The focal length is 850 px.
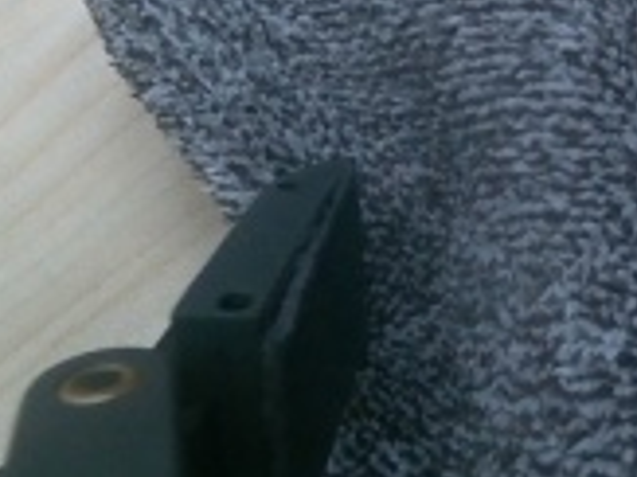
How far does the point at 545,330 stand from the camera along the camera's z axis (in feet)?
0.281

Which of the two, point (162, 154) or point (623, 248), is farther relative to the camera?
point (162, 154)

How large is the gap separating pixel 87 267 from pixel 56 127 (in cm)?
2.9

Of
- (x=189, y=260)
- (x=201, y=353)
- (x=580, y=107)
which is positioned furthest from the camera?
(x=189, y=260)

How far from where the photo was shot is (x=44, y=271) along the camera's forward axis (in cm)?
15.1

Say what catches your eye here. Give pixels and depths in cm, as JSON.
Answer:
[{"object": "grey terry cloth", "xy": [486, 33], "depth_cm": 9.9}]

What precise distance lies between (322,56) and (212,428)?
0.050m

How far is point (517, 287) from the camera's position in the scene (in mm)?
90

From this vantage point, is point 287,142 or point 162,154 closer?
point 287,142

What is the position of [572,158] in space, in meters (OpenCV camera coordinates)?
(0.028, -0.009, 0.091)

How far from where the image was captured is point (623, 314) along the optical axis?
83 mm

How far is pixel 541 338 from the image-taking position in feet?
0.281

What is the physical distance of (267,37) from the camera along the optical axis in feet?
0.401

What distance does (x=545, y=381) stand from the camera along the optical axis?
3.30 inches

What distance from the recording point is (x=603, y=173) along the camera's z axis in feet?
0.292

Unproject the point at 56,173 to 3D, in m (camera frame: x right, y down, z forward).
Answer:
(-0.044, -0.012, 0.159)

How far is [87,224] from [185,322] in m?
0.087

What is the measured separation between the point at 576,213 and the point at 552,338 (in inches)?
0.55
